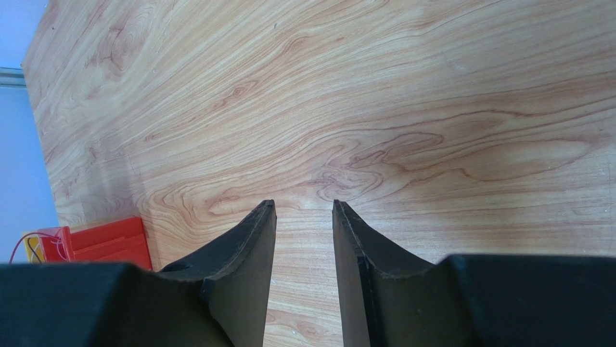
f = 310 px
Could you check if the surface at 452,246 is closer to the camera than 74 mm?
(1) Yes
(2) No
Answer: 2
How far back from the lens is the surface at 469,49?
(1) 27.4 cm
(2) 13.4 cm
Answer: 2
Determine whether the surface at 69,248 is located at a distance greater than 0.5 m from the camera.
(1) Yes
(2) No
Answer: 2
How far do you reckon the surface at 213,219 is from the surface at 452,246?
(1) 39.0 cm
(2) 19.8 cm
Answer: 2
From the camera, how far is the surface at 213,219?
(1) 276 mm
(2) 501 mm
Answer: 1
